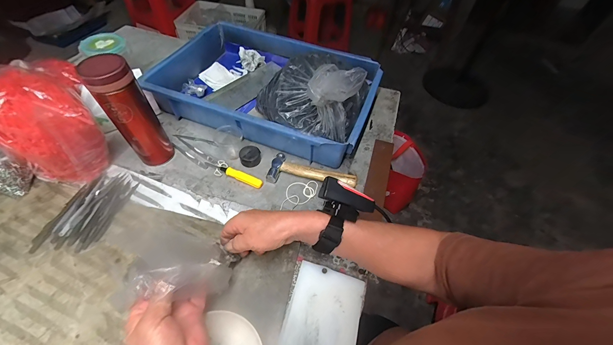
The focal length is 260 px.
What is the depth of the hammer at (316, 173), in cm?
48.1
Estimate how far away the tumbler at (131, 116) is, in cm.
42.4
